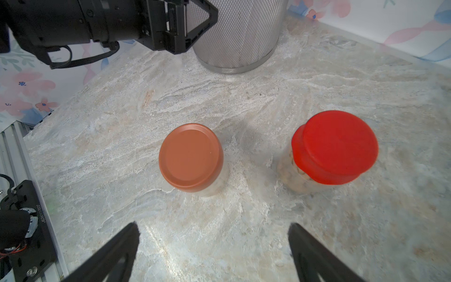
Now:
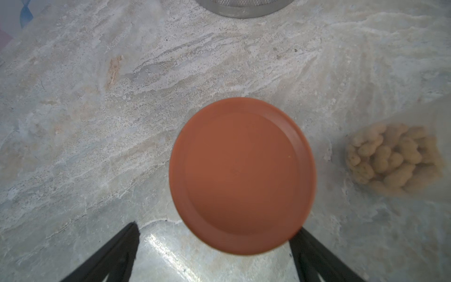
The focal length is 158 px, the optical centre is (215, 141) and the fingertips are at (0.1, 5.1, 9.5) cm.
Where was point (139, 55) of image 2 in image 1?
[163, 90]
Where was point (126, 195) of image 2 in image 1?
[141, 172]
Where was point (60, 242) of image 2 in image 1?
[100, 194]
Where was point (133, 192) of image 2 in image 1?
[145, 170]
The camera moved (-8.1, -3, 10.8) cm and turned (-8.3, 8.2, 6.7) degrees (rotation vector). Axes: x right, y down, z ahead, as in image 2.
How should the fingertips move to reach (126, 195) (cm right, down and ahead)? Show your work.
Same point in image 1: (141, 172)
Lens distortion: small
Without the rotation = (141, 172) rotated by (8.3, -8.2, -6.7) degrees = (117, 160)
Shift in y = 160 - 195 = -35 px
Pixels from centre = 160 - 141 = 19 px
Depth = (focal length × move down - pixels from centre × move ahead) / shift = (158 × (-3) - 19 × 10.8) / (-35) = (-474 - 205.2) / (-35) = -679.2 / (-35) = 19.4 cm
Right of the camera ≈ -10.9 cm
Down from the camera ≈ 6.2 cm
From the fingertips = (right, down, depth) - fingertips = (-10.9, 6.2, 19.4) - (0.1, 5.1, 9.5) = (-11.0, 1.1, 9.9) cm
Between the fingers? no
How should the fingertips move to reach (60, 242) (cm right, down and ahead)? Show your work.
Same point in image 1: (100, 194)
Lens distortion: small
Without the rotation = (100, 194) rotated by (8.3, -8.2, -6.7) degrees = (74, 189)
Shift in y = 189 - 242 = -53 px
Pixels from centre = 189 - 141 = 48 px
Depth = (focal length × move down - pixels from centre × move ahead) / shift = (158 × (-3) - 48 × 10.8) / (-53) = (-474 - 518.4) / (-53) = -992.4 / (-53) = 18.7 cm
Right of the camera ≈ -18.4 cm
Down from the camera ≈ 11.2 cm
From the fingertips = (right, down, depth) - fingertips = (-18.4, 11.2, 18.7) - (0.1, 5.1, 9.5) = (-18.5, 6.1, 9.2) cm
Between the fingers? no
